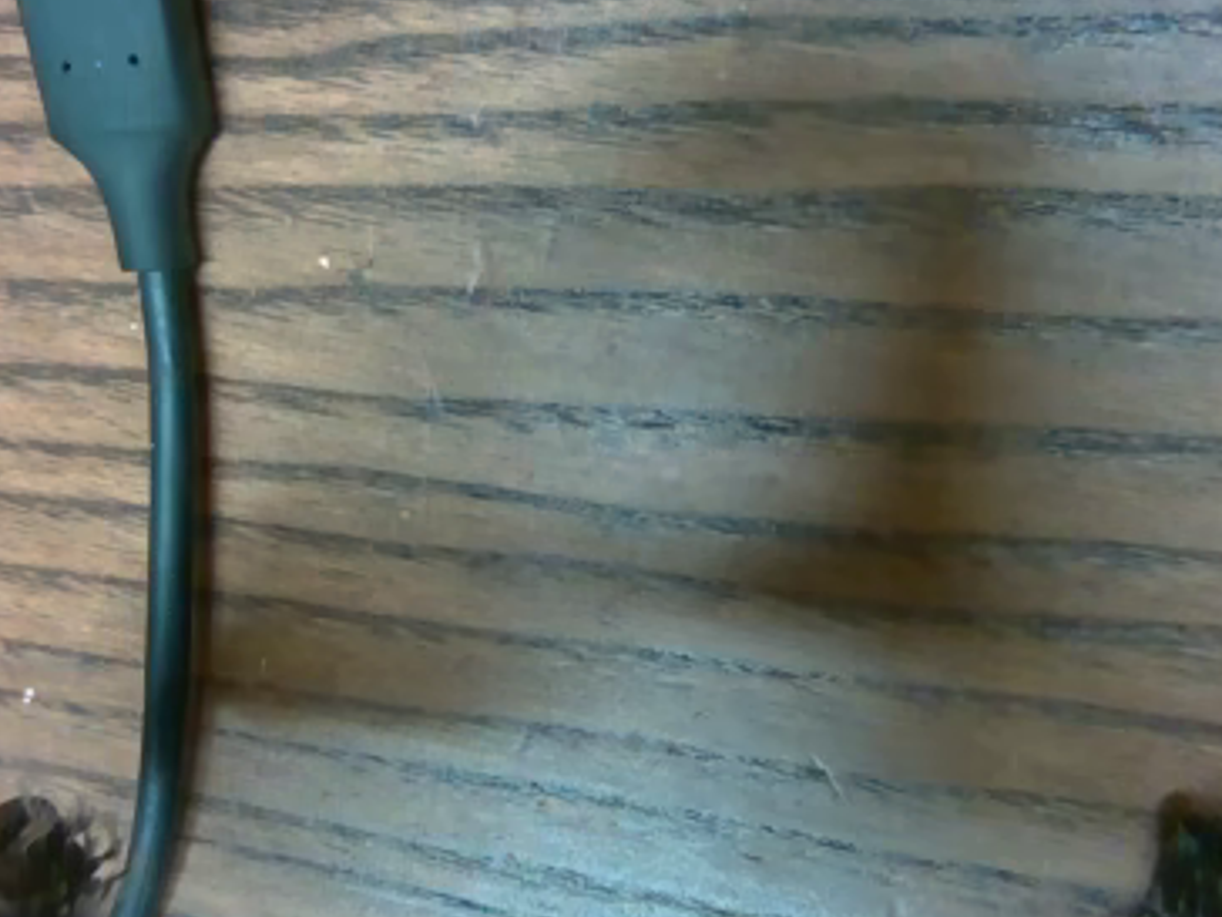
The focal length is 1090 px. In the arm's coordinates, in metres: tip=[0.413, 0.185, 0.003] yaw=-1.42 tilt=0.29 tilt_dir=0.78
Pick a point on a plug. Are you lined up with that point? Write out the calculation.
Plug: pixel (92, 82)
Going straight down, the gripper lands at: (650, 803)
Error right in the image ≈ -0.049 m
Error up in the image ≈ 0.066 m
Image right, in the arm's axes = (cos(yaw), sin(yaw)) = (cos(-1.42), sin(-1.42)) = (0.150, -0.989)
Image up, in the arm's axes = (-sin(yaw), cos(yaw)) = (0.989, 0.150)
Move = error right × image right + error up × image up = -0.049 × (0.150, -0.989) + 0.066 × (0.989, 0.150) = (0.058, 0.058) m
Target = tip + move = (0.413, 0.185) + (0.058, 0.058) = (0.471, 0.243) m
Distance to move = √(0.058² + 0.058²) = 0.082 m
Lined up (within 0.02 m)? 0.082 ≥ 0.02, so no
